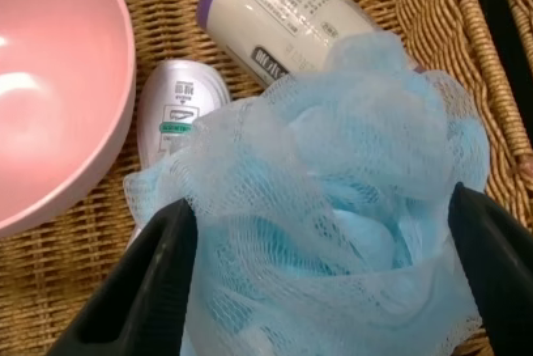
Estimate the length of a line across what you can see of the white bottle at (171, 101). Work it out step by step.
Actual size ~ 5.1 cm
Endpoints: (137, 131), (212, 67)
Size in pixels = sqrt((212 - 137)**2 + (131 - 67)**2) = 99 px
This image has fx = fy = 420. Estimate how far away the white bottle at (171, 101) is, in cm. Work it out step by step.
Depth = focal length * actual size / size in pixels = 420 * 5.1 / 99 = 21.6 cm
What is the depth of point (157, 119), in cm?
20.8
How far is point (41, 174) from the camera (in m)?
0.217
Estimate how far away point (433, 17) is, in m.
0.232
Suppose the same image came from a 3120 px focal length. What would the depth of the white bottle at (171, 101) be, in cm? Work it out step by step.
Depth = focal length * actual size / size in pixels = 3120 * 5.1 / 99 = 160.7 cm
